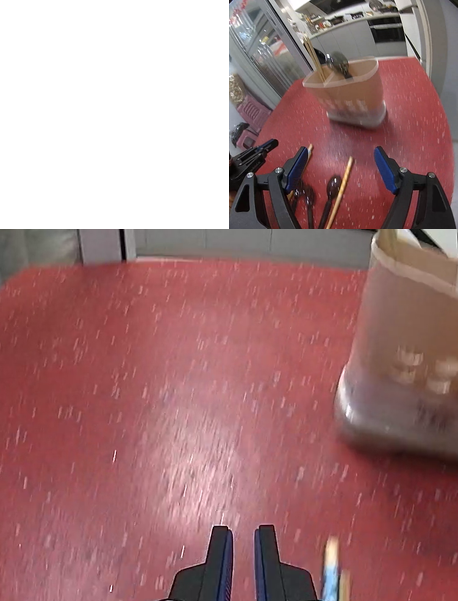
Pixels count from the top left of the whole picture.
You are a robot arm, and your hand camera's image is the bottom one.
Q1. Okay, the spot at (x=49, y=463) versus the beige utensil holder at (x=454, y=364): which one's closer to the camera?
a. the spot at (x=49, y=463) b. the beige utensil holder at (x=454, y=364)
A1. b

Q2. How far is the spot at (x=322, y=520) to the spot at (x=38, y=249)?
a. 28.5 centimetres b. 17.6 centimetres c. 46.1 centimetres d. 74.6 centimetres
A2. d

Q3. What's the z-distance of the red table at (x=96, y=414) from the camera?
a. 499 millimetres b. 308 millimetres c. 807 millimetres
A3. b

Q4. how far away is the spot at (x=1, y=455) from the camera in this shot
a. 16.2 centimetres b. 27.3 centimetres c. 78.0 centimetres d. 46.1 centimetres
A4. b

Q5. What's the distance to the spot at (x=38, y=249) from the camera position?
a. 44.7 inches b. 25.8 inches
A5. b

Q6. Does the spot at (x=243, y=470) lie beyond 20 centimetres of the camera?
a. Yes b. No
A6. a

